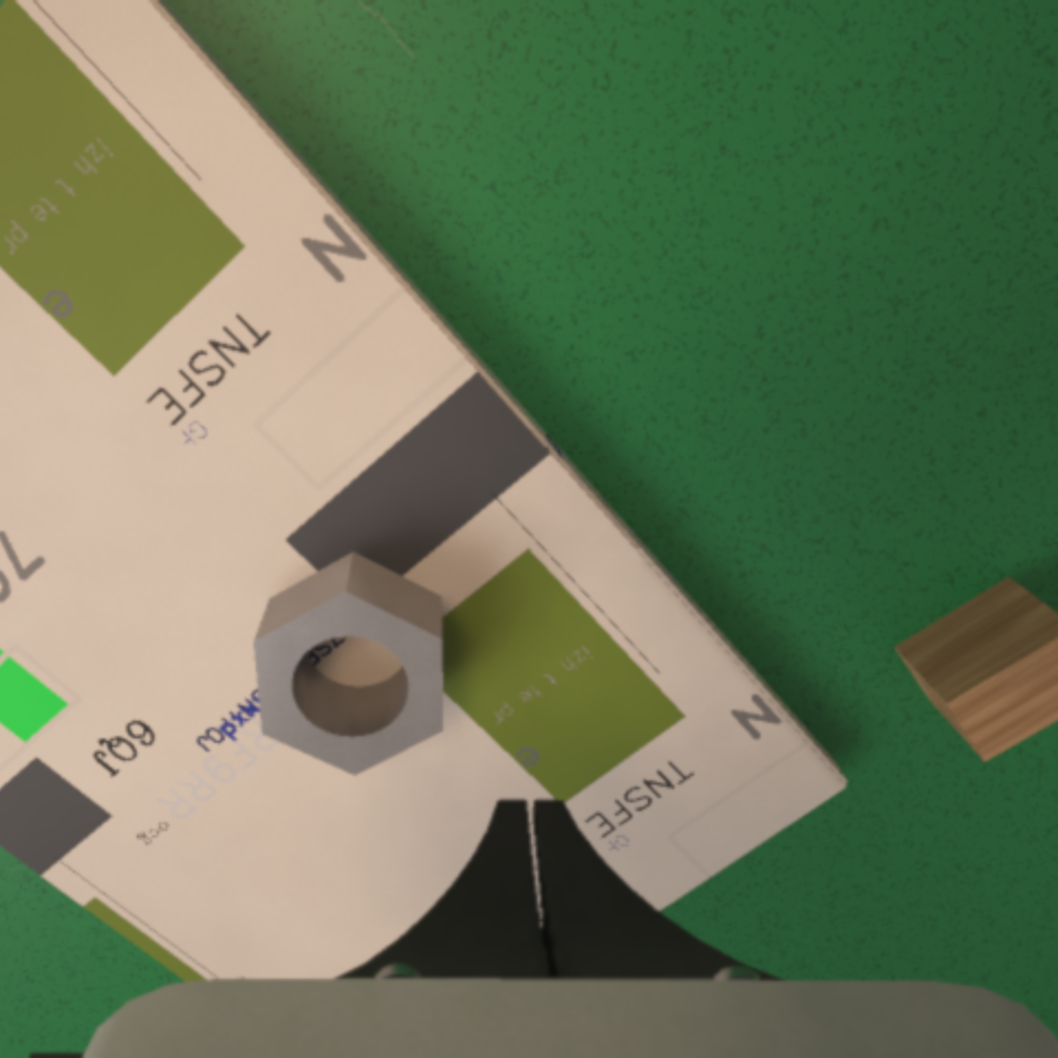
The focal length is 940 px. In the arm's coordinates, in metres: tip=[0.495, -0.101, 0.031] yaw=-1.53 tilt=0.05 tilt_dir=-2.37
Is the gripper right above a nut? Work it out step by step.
Nut: at (333, 706)
Where the gripper would land: (502, 621)
Gap right in the image ≈ -0.039 m
Gap up in the image ≈ -0.015 m
Image right, in the arm's axes = (cos(yaw), sin(yaw)) = (cos(-1.53), sin(-1.53)) = (0.041, -0.999)
Image up, in the arm's axes = (-sin(yaw), cos(yaw)) = (0.999, 0.041)
Move = gap right × image right + gap up × image up = -0.039 × (0.041, -0.999) + (-0.015) × (0.999, 0.041) = (-0.017, 0.038) m
New position = tip + move = (0.495, -0.101) + (-0.017, 0.038) = (0.478, -0.063) m
Length of the move = √((-0.017)² + 0.038²) = 0.042 m
Lined up (within 0.02 m)? 0.042 ≥ 0.02, so no
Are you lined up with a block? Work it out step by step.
Block: at (1003, 666)
Where the gripper would land: (502, 621)
Gap right in the image ≈ 0.109 m
Gap up in the image ≈ -0.006 m
Image right, in the arm's axes = (cos(yaw), sin(yaw)) = (cos(-1.53), sin(-1.53)) = (0.041, -0.999)
Image up, in the arm's axes = (-sin(yaw), cos(yaw)) = (0.999, 0.041)
Move = gap right × image right + gap up × image up = 0.109 × (0.041, -0.999) + (-0.006) × (0.999, 0.041) = (-0.002, -0.109) m
New position = tip + move = (0.495, -0.101) + (-0.002, -0.109) = (0.493, -0.210) m
Length of the move = √((-0.002)² + (-0.109)²) = 0.109 m
Lined up (within 0.02 m)? 0.109 ≥ 0.02, so no
